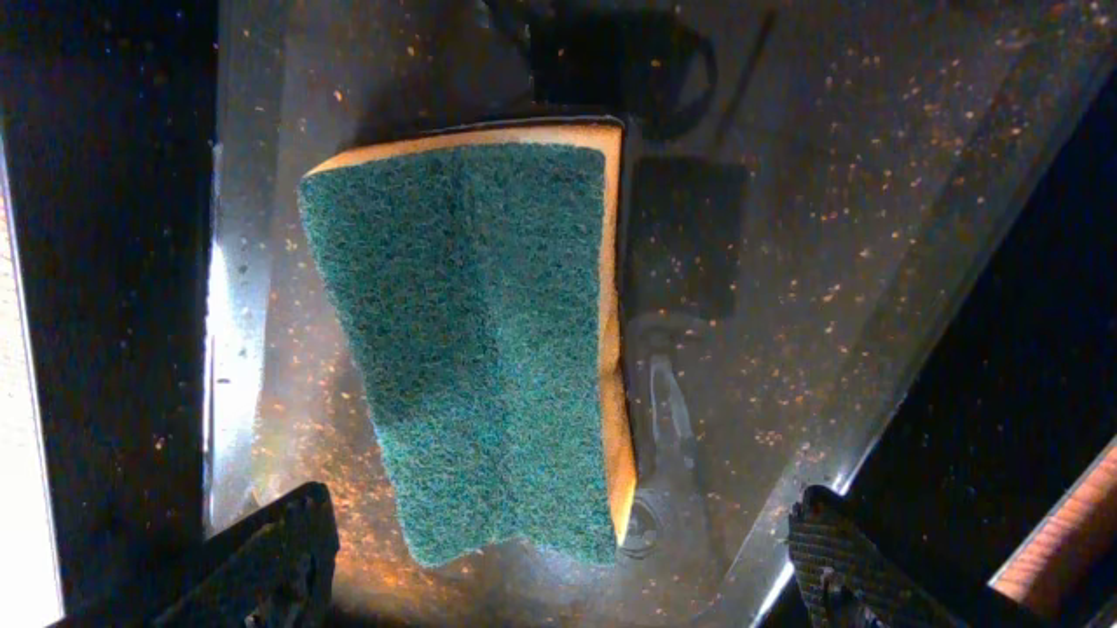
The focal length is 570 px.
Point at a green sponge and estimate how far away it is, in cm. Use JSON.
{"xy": [456, 224], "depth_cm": 9.9}
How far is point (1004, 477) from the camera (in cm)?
11.2
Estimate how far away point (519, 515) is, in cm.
12.5
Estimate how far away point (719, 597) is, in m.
0.170
